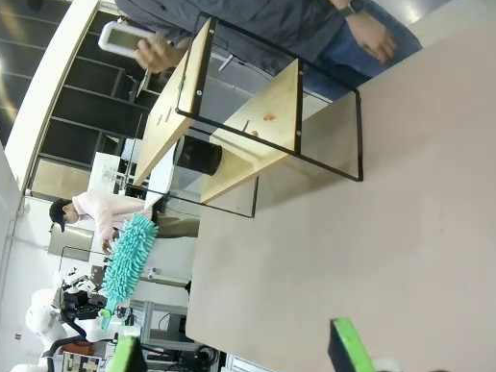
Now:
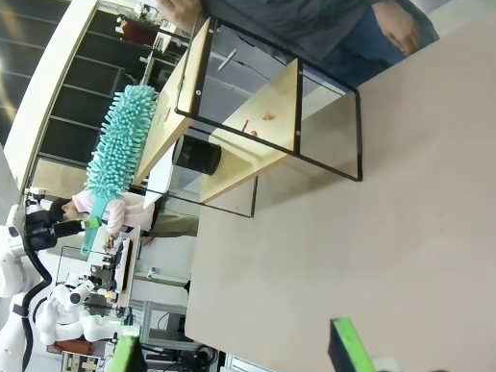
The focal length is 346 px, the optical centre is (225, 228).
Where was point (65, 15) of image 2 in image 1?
[66, 16]
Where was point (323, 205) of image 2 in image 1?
[324, 205]
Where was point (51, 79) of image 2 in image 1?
[52, 80]
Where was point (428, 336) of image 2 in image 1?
[428, 336]
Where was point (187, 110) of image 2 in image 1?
[188, 110]
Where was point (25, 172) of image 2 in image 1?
[26, 173]
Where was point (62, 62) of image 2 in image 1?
[63, 62]
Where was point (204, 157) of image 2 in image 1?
[205, 157]
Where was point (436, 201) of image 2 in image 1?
[437, 201]
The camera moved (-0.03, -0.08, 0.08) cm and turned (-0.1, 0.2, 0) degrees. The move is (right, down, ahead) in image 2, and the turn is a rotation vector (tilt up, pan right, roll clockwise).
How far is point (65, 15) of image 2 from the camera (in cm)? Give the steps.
In image 1: (66, 16)
Lens distortion: too large to triangulate
Estimated depth ≈ 501.3 cm
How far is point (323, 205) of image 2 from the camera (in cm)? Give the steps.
In image 1: (324, 205)
Lens distortion: small
Corrected for the turn = (324, 205) rotated by (0.1, -0.2, 0) degrees = (323, 204)
Parallax in y = 204 − 205 = -1 px, too small to triangulate
Estimated depth ≈ 68.7 cm
